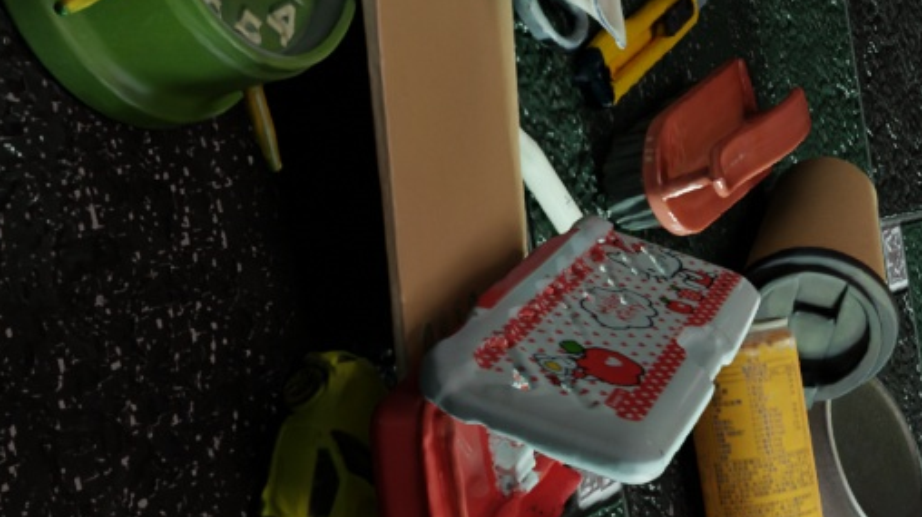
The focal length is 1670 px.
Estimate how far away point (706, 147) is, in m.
0.781
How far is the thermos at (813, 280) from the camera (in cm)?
90.9
